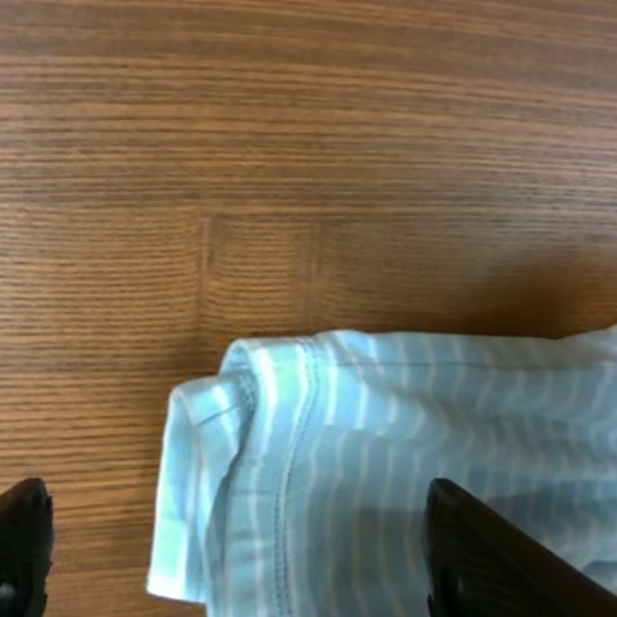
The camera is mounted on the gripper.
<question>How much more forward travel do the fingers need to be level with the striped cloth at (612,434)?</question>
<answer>3.8 inches</answer>
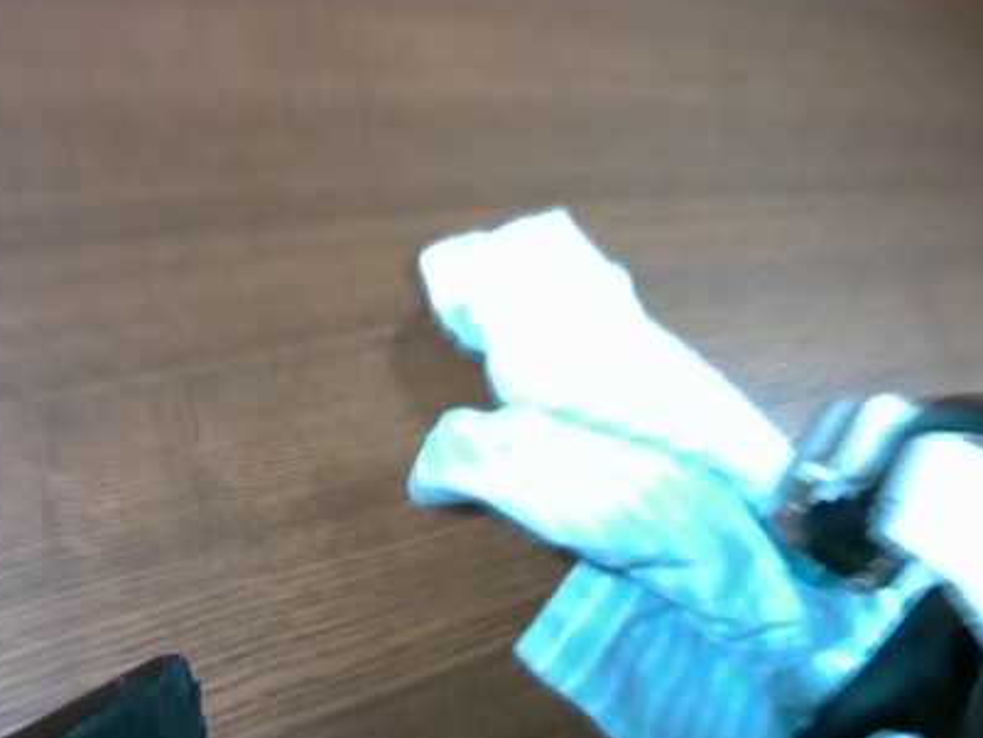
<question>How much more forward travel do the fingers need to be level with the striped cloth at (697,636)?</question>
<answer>5.3 inches</answer>
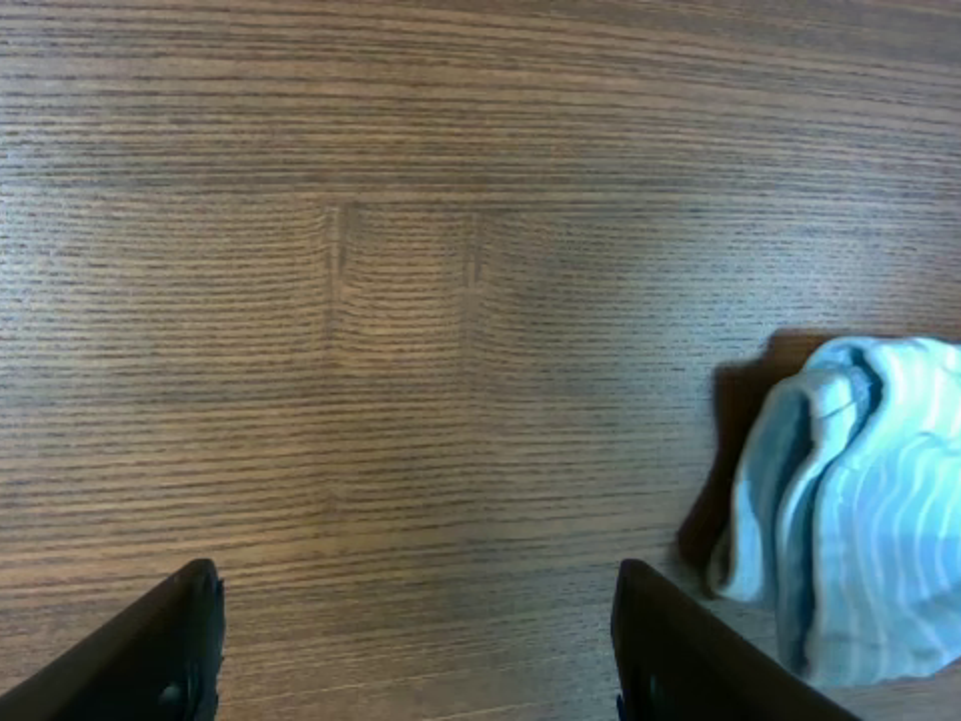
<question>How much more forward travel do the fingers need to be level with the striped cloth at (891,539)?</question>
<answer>3.4 inches</answer>
